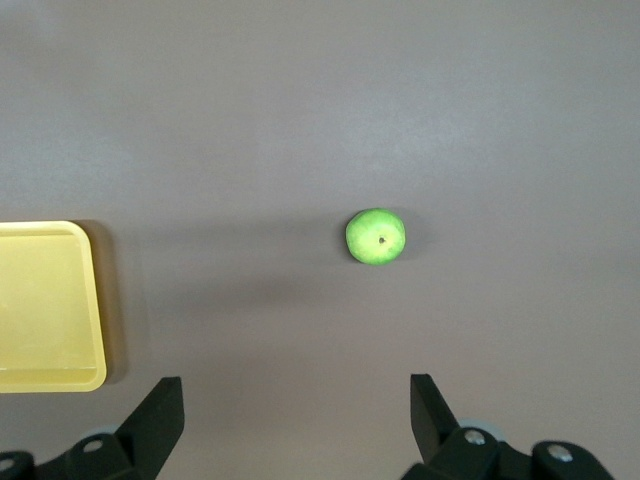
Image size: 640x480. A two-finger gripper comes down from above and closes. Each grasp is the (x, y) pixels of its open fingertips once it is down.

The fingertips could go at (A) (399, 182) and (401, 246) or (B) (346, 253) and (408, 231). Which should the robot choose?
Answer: B

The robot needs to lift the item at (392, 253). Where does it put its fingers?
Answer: [[345, 251], [404, 218]]

